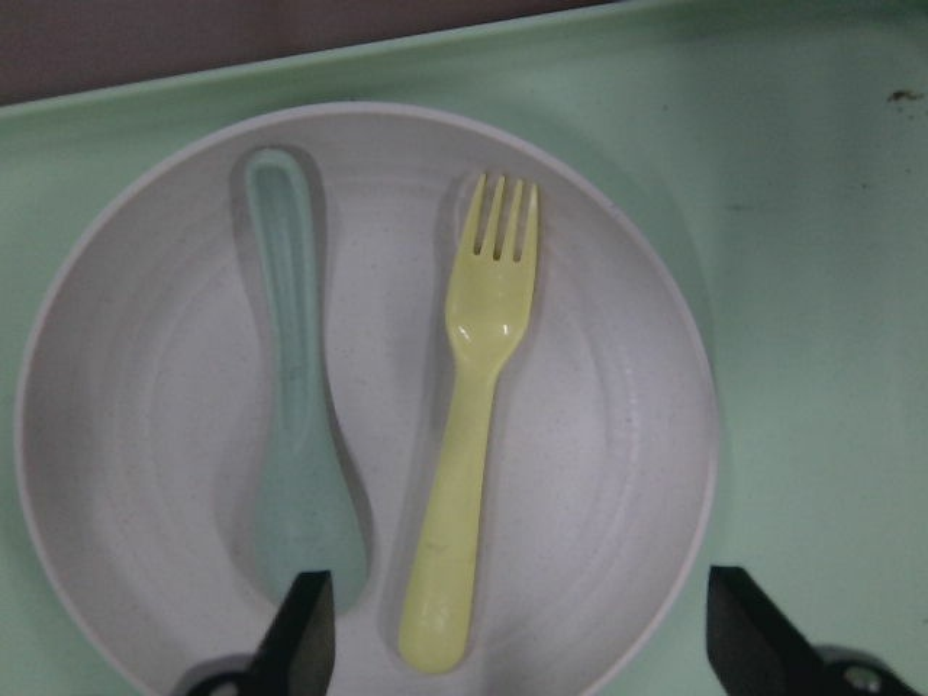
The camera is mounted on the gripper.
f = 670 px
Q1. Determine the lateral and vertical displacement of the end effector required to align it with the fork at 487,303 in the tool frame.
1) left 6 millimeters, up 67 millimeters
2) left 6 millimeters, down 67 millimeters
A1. 1

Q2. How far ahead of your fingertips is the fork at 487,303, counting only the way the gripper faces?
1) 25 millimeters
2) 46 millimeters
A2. 2

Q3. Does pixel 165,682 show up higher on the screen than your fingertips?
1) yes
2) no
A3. 2

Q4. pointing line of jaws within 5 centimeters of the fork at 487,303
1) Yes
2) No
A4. 2

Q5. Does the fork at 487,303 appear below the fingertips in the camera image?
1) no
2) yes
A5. 1

